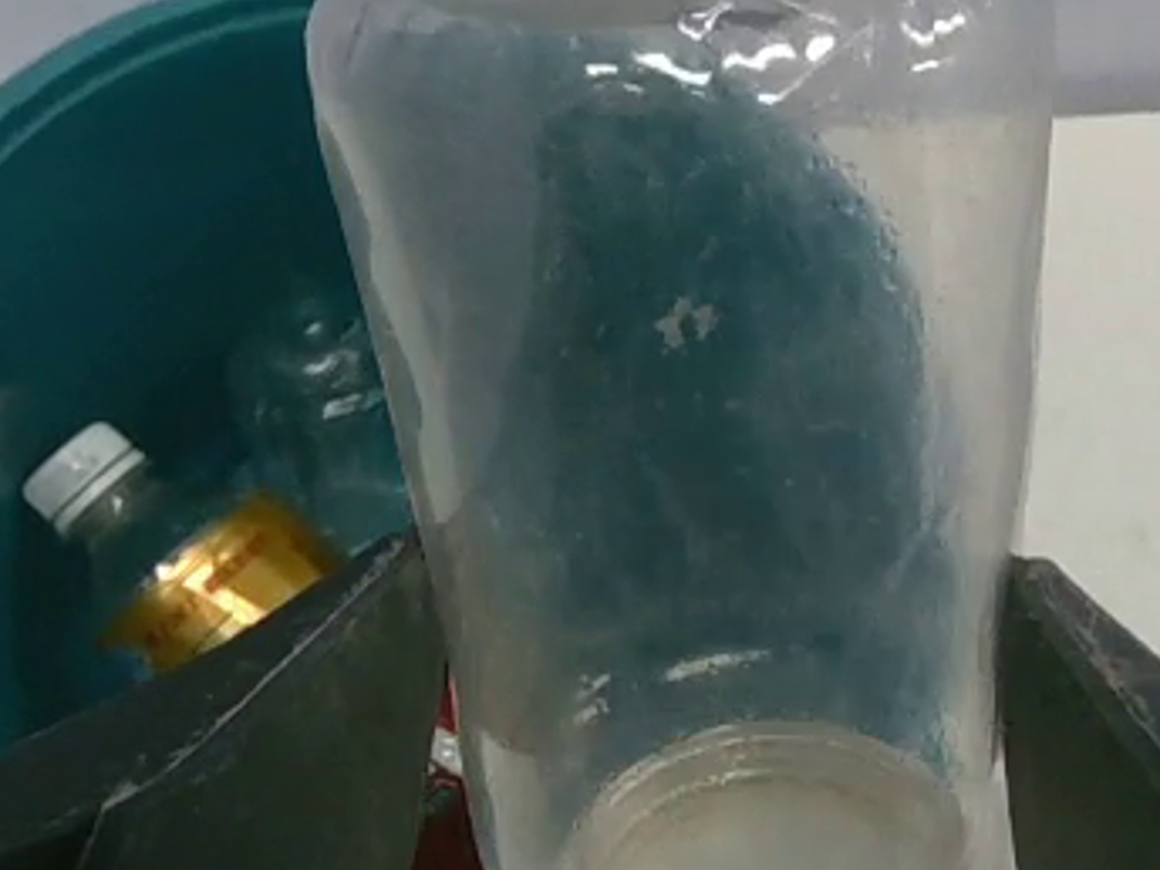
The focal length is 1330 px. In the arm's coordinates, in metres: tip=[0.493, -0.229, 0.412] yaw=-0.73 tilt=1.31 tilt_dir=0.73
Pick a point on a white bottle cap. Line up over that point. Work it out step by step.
White bottle cap: at (92, 460)
Going straight down, the gripper lands at: (336, 853)
Error right in the image: about -0.092 m
Error up in the image: about 0.084 m
Image right, in the arm's axes = (cos(yaw), sin(yaw)) = (cos(-0.73), sin(-0.73)) = (0.745, -0.667)
Image up, in the arm's axes = (-sin(yaw), cos(yaw)) = (0.667, 0.745)
Move = error right * image right + error up * image up = -0.092 * (0.745, -0.667) + 0.084 * (0.667, 0.745) = (-0.013, 0.124) m
Goal = tip + move = (0.493, -0.229) + (-0.013, 0.124) = (0.480, -0.105) m
Distance to move = sqrt((-0.013)^2 + 0.124^2) = 0.125 m
Lined up to begin with (within 0.02 m)? 0.125 >= 0.02, so no
